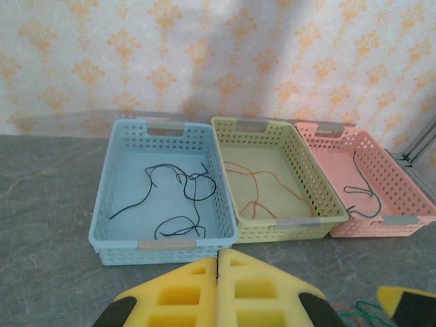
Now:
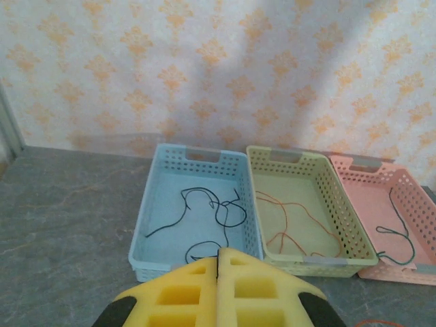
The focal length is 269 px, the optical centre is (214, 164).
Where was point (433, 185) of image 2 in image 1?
[391, 147]
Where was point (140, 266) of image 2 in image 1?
[103, 246]
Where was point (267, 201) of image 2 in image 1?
[236, 173]
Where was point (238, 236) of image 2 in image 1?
[209, 209]
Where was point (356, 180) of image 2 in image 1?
[322, 146]
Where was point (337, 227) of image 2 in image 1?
[307, 191]
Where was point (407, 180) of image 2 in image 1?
[368, 142]
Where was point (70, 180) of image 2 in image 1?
[16, 166]
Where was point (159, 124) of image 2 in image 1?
[115, 98]
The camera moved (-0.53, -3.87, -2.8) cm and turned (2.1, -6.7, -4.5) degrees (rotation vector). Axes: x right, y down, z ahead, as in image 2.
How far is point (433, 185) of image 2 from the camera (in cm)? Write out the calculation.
In image 1: (391, 147)
Lens distortion: small
Without the rotation = (391, 147) rotated by (-2.1, 6.7, 4.5) degrees = (440, 172)
Parallax in y = 172 - 185 = -13 px
Pixels from centre = 172 - 164 = 8 px
Depth = (focal length × move down - pixels from centre × move ahead) / parallax = (269 × (-3.87) - 8 × (-2.8)) / (-13) = (-1041.03 - (-22.4)) / (-13) = -1018.63 / (-13) = 78.4 cm
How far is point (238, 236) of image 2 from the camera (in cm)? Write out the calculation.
In image 1: (209, 209)
Lens distortion: small
Without the rotation = (209, 209) rotated by (-2.1, 6.7, 4.5) degrees = (237, 220)
Parallax in y = 220 - 236 = -16 px
Pixels from centre = 220 - 164 = 56 px
Depth = (focal length × move down - pixels from centre × move ahead) / parallax = (269 × (-3.87) - 56 × (-2.8)) / (-16) = (-1041.03 - (-156.8)) / (-16) = -884.23 / (-16) = 55.3 cm
